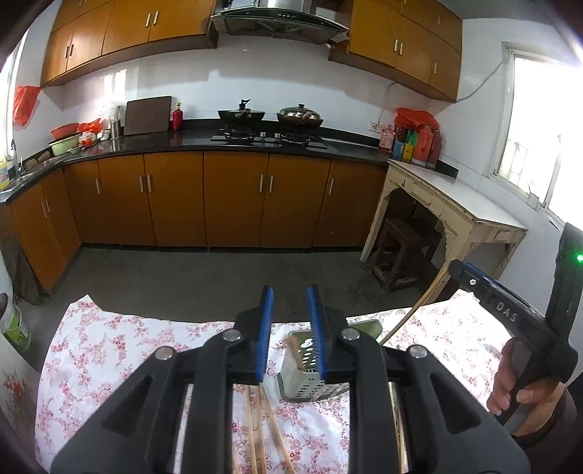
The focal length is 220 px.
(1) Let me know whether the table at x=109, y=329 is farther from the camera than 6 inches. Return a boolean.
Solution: True
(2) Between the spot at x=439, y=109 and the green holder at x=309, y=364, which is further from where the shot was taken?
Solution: The spot at x=439, y=109 lies farther out.
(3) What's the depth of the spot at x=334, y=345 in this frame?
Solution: Approximately 3.1 inches.
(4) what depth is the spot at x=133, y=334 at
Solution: Maybe 12.7 inches.
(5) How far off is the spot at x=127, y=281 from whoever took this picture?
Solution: About 44.7 inches.
